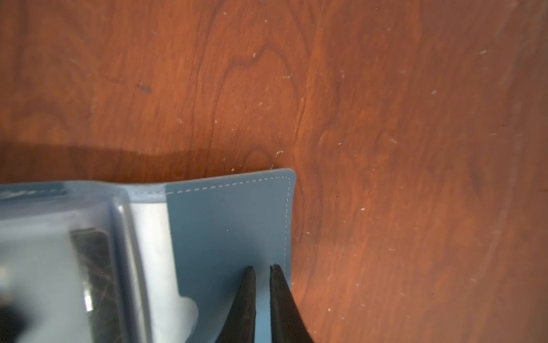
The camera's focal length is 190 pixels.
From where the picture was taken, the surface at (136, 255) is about 0.072 m away.
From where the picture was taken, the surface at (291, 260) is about 0.107 m away.
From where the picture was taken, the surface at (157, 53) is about 0.079 m away.
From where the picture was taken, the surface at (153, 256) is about 0.073 m away.
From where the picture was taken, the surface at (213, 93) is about 0.087 m away.
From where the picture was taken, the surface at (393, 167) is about 0.120 m away.
